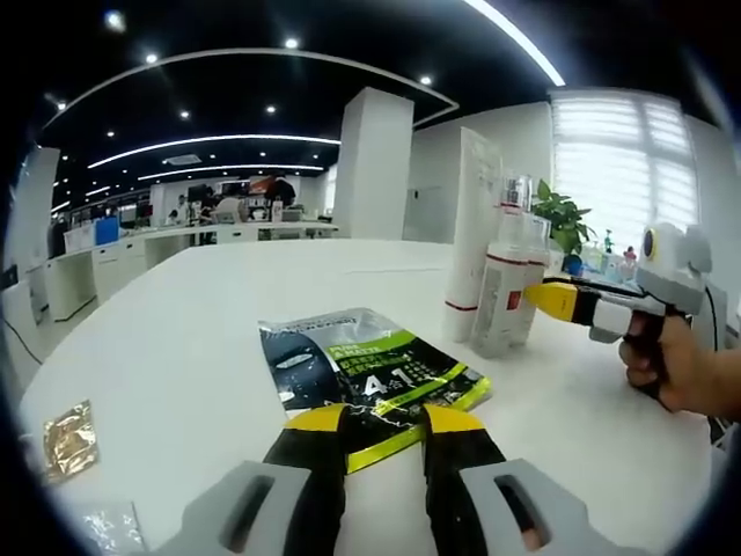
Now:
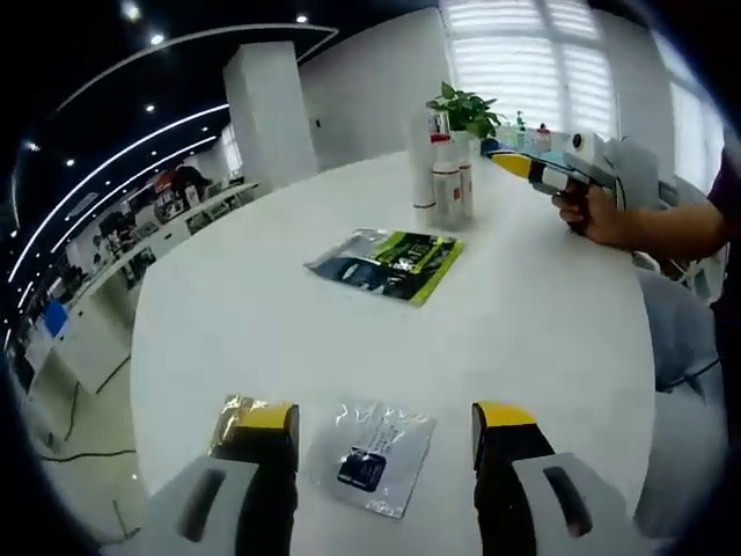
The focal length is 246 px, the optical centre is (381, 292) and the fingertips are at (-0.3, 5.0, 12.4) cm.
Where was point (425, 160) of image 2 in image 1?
[479, 233]
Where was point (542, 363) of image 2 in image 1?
out of view
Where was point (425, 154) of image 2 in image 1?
[482, 224]
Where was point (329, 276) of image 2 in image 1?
[269, 354]
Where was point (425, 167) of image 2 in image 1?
[477, 244]
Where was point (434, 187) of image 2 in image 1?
[483, 280]
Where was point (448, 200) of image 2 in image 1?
[496, 308]
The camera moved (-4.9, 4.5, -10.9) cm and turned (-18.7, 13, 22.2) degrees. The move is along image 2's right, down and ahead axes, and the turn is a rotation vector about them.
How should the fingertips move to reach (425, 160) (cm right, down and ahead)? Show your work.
Match in image 1: (479, 233)
Lens distortion: significant, but it mostly cancels in the depth
With the camera's turn undone = (479, 233) rotated by (18.7, -13, -22.2) degrees = (382, 118)
Parallax in x = 382 - 425 = -43 px
Pixels from centre = 382 - 381 = 1 px
Depth = (focal length * move right - pixels from centre * move ahead) / parallax = (246 * (-4.9) - 1 * (-10.9)) / (-43) = (-1205.4 - (-10.9)) / (-43) = -1194.5 / (-43) = 27.8 cm
Right of the camera: about 5.7 cm
Down from the camera: about -16.8 cm
From the fingertips = (right, down, depth) - fingertips = (5.7, -16.8, 27.8) - (-0.3, 5.0, 12.4) = (6.0, -21.8, 15.4) cm
Between the fingers? no
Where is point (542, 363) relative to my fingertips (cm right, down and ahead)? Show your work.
Match in image 1: out of view, so can't triangulate
Depth by eye: about 13.3 cm
Right of the camera: about 10.8 cm
Down from the camera: about 4.7 cm
From the fingertips = (right, down, depth) - fingertips = (10.8, 4.7, 13.3) - (-0.3, 5.0, 12.4) = (11.1, -0.3, 0.9) cm
Between the fingers? no
